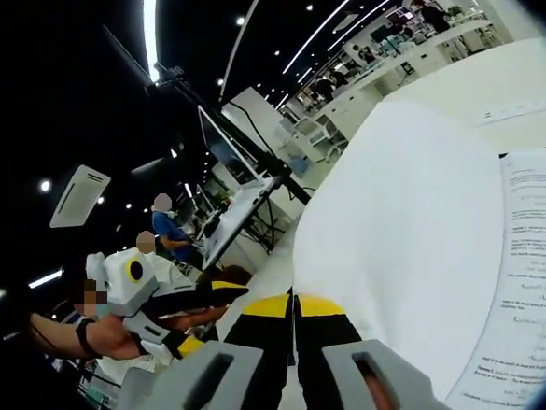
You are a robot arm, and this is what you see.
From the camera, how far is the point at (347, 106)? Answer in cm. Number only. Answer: 218
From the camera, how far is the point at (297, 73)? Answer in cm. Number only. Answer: 476
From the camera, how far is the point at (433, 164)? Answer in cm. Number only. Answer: 23
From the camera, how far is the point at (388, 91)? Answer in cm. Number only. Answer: 222
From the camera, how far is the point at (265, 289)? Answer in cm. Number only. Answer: 38
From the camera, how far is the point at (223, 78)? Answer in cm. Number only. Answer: 336
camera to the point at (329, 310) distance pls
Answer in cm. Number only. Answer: 8
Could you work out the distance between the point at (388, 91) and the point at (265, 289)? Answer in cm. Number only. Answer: 315
